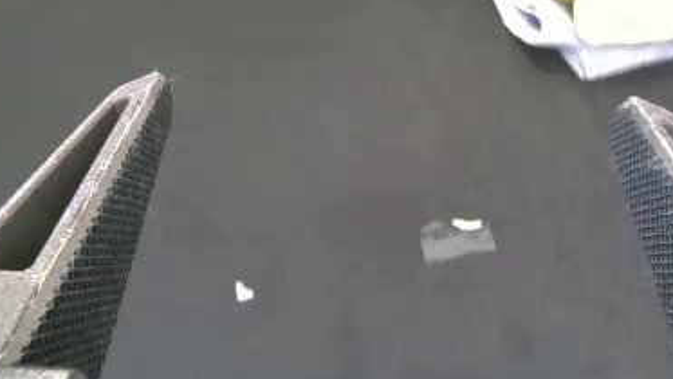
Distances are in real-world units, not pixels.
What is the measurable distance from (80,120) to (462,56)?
38.5 cm

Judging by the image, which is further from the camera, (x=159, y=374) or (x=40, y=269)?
(x=159, y=374)

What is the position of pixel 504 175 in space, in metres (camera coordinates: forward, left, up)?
(0.515, -0.149, 0.012)

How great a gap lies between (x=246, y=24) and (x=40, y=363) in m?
0.586

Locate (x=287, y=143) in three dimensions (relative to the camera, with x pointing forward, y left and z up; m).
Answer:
(0.535, 0.044, 0.043)

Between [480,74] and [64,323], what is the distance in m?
0.551

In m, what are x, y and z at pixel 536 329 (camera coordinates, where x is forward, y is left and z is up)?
(0.441, -0.150, -0.104)

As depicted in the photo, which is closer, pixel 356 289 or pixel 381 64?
pixel 356 289

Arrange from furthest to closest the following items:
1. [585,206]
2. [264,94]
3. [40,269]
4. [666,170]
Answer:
1. [264,94]
2. [585,206]
3. [666,170]
4. [40,269]

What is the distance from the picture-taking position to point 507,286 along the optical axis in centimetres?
45.9

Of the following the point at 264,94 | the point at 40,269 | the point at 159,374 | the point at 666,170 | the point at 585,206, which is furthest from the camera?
the point at 264,94

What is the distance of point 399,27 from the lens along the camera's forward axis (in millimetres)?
616

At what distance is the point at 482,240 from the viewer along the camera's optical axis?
1.575ft

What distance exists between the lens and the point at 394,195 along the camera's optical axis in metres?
0.504

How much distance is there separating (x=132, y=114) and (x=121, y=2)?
1.976ft

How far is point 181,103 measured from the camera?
0.564 m

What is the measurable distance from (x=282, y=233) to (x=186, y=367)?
0.412ft

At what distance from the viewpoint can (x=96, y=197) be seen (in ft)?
0.295

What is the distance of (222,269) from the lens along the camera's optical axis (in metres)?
0.469

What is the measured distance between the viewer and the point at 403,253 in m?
0.474

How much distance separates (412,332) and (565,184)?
0.195m

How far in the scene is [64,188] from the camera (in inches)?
3.62
